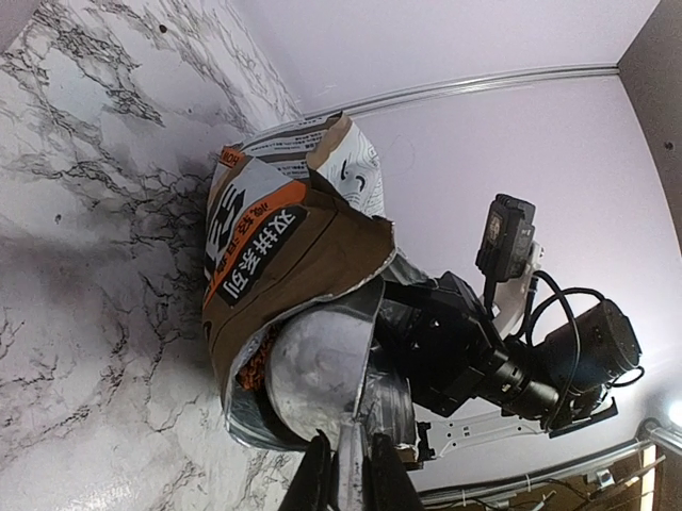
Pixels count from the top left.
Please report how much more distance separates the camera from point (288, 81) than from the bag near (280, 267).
about 58.9 centimetres
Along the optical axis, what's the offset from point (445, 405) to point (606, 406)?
about 16.1 centimetres
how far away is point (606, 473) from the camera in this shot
about 63.8 centimetres
